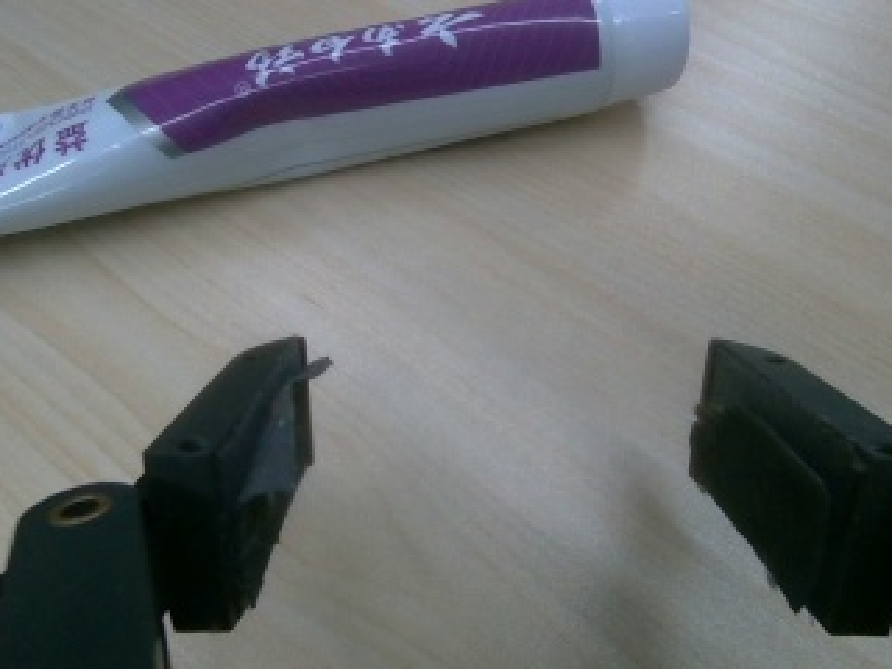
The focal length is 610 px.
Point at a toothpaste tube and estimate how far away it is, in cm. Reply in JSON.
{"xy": [302, 107], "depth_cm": 13.8}
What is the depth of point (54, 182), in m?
0.14
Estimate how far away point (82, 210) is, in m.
0.14
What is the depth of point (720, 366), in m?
0.09
